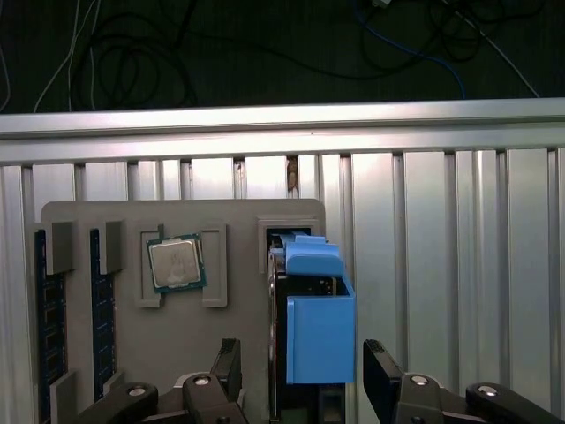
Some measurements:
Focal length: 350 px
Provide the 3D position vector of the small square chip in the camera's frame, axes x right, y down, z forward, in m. (-0.074, 0.028, 0.242)
